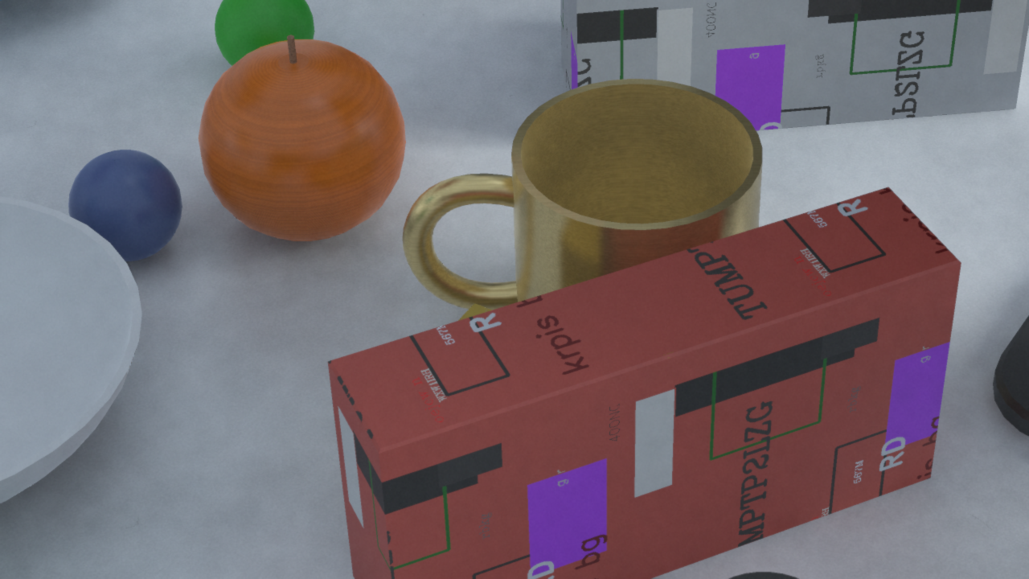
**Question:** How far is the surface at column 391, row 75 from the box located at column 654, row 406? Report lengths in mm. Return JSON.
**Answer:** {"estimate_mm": 292}

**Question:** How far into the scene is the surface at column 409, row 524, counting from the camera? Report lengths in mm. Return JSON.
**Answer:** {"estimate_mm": 570}

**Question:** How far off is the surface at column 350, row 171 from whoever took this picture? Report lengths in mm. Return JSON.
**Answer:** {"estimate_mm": 719}

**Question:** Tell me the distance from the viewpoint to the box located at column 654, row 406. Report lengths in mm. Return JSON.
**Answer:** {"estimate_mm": 583}

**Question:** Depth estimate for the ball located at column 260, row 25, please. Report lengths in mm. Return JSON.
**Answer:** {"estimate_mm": 809}

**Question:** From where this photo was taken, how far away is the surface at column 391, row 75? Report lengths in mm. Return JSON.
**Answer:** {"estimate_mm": 835}

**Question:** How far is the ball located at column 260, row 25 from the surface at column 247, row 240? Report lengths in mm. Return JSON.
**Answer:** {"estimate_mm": 98}

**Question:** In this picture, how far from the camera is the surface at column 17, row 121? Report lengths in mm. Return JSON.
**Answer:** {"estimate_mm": 819}

